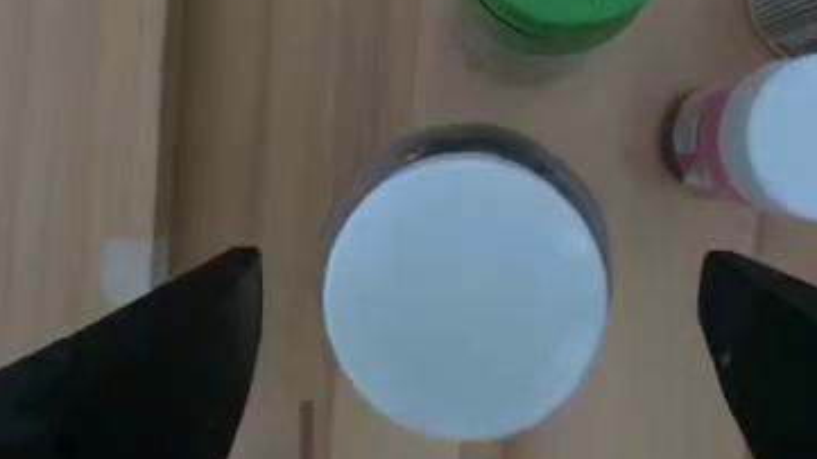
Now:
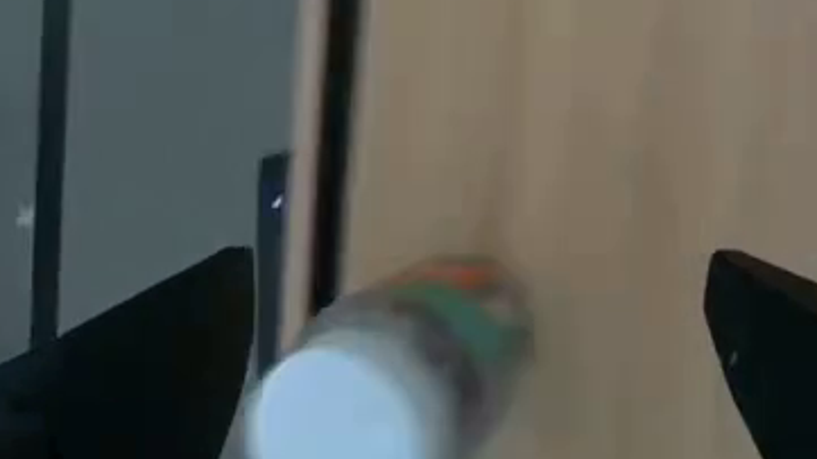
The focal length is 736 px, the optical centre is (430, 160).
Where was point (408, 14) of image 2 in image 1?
out of view
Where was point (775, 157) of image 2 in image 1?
out of view
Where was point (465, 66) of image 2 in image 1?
out of view
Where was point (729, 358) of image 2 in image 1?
on the gripper
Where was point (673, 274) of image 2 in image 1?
out of view
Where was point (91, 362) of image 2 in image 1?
on the gripper
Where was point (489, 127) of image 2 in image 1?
out of view
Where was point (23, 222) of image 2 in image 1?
out of view
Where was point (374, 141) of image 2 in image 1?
out of view
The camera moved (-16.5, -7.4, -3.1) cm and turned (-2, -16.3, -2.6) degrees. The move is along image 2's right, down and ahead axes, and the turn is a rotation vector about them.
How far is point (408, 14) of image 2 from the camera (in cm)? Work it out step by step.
Match in image 1: out of view, so can't triangulate
Depth ≈ 28.7 cm
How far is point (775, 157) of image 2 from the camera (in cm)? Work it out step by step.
Match in image 1: out of view, so can't triangulate
Depth ≈ 24.9 cm
